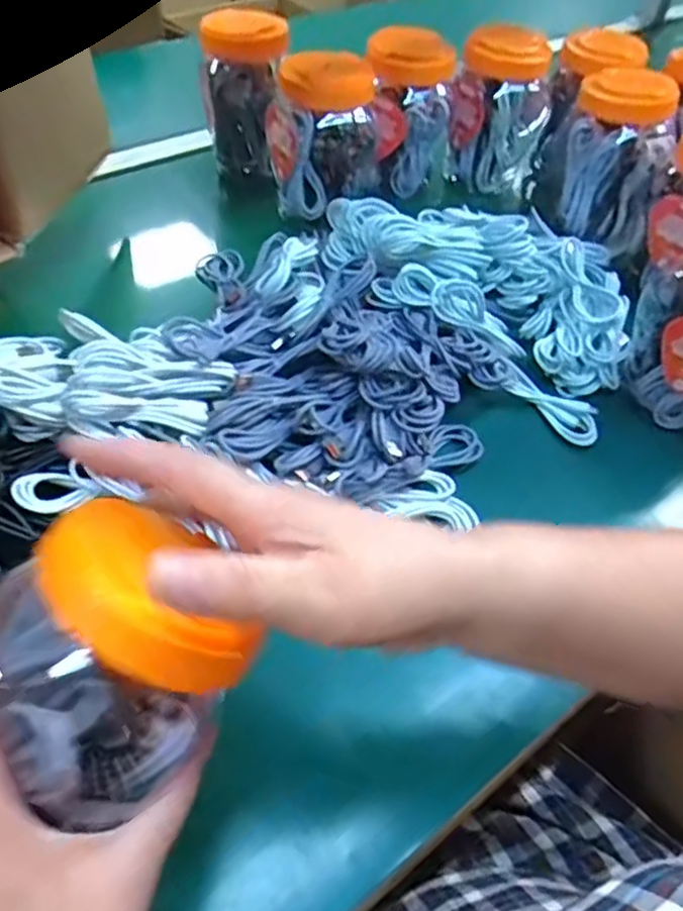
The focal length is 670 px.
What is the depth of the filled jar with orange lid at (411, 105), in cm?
73.1
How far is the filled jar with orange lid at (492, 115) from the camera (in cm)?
76.3
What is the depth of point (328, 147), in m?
0.658
